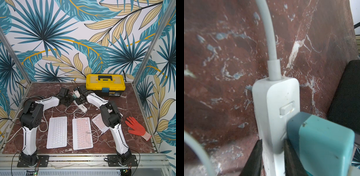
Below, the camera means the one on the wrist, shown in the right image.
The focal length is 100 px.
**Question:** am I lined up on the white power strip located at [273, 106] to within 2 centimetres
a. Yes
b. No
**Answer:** b

